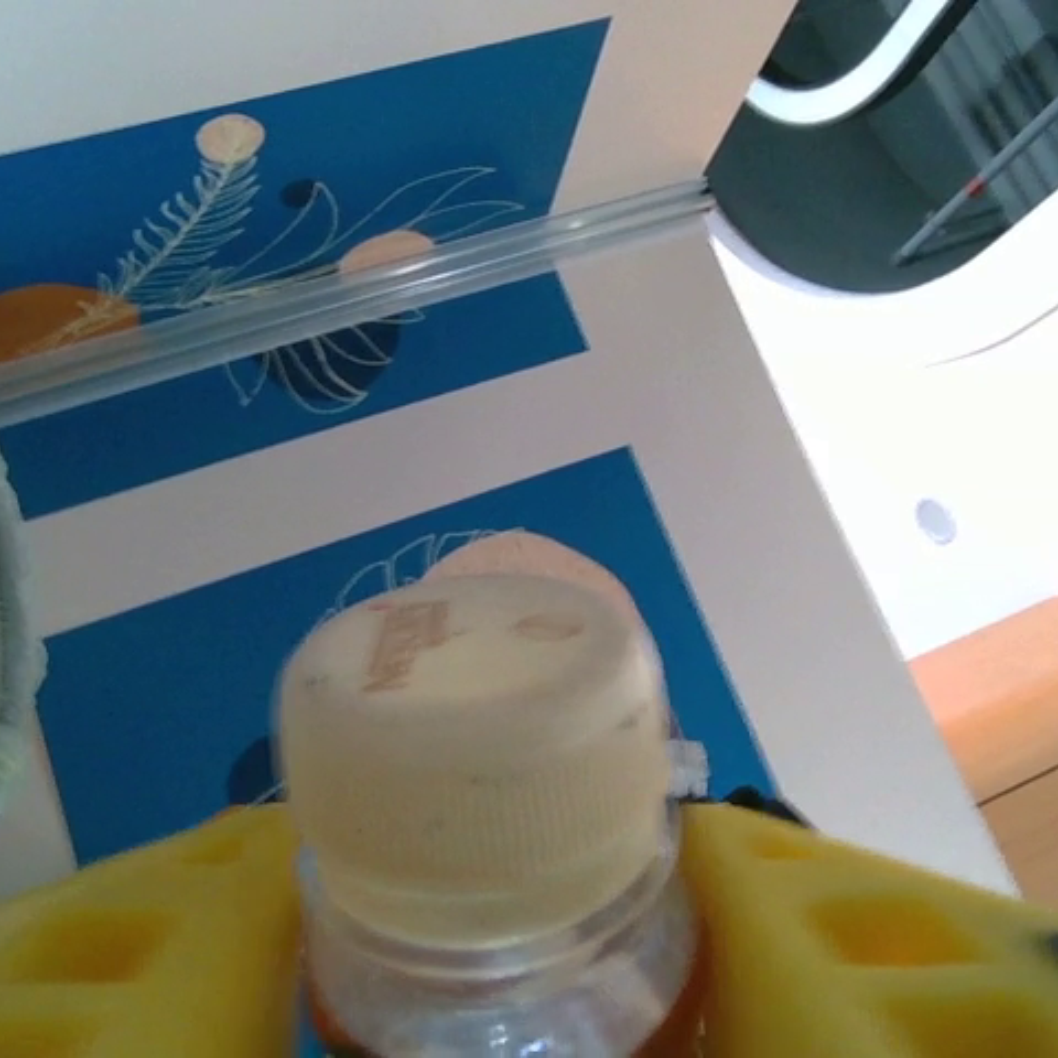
Query: how wide the cream cap is?
Result: ~1.3 inches
